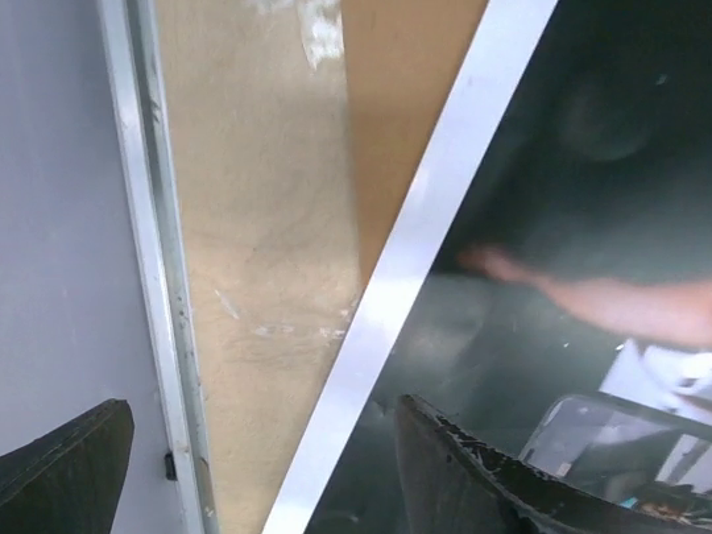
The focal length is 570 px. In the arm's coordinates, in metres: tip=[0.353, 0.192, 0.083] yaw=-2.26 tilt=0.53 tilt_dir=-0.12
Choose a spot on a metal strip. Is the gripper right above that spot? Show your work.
Metal strip: at (384, 322)
Spot straight below the gripper: (325, 314)
Gap right in the picture ≈ 0.021 m
Gap up in the picture ≈ 0.001 m
Picture right, in the arm's axes = (cos(yaw), sin(yaw)) = (cos(-2.26), sin(-2.26)) = (-0.636, -0.772)
Picture up, in the arm's axes = (-sin(yaw), cos(yaw)) = (0.772, -0.636)
Move = gap right × picture right + gap up × picture up = 0.021 × (-0.636, -0.772) + 0.001 × (0.772, -0.636) = (-0.013, -0.017) m
Target = tip + move = (0.353, 0.192) + (-0.013, -0.017) = (0.340, 0.175) m
Length of the move = √((-0.013)² + (-0.017)²) = 0.021 m
Lined up (within 0.02 m)? 0.021 ≥ 0.02, so no
